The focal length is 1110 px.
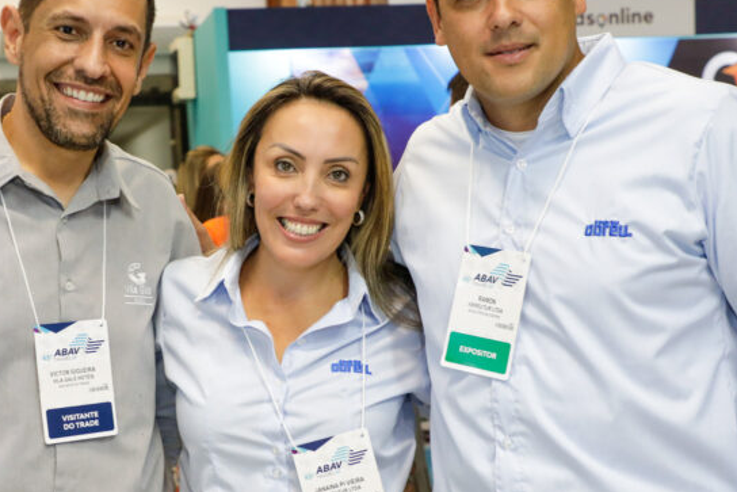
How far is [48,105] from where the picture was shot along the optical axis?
185 centimetres

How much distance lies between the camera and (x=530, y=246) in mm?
1739

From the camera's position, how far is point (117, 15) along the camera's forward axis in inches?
74.7

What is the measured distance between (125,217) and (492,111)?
2.22ft

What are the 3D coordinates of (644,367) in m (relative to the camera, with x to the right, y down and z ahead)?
(0.41, 0.18, 1.67)

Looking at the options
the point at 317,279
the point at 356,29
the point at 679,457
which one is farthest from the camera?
the point at 356,29

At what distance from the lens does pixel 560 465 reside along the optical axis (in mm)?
1665

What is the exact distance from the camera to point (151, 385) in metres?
1.92

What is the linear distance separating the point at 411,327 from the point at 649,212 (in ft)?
1.58

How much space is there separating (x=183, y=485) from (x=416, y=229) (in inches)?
24.1

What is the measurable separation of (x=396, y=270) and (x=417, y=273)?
15 centimetres

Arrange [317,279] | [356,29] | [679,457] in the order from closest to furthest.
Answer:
[679,457] → [317,279] → [356,29]

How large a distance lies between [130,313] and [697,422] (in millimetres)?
944

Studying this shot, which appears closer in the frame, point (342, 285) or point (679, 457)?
point (679, 457)

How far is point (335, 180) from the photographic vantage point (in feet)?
6.57

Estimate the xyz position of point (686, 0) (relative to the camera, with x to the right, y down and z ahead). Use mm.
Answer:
(2025, -1562, 7362)

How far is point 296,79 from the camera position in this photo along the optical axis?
205 centimetres

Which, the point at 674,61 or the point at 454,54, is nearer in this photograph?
the point at 454,54

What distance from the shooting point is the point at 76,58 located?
73.2 inches

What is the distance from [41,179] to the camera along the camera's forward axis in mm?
1882

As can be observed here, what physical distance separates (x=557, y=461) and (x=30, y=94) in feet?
3.46

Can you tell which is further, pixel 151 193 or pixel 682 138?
pixel 151 193

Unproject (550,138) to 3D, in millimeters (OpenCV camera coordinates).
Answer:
(287, -168, 1796)
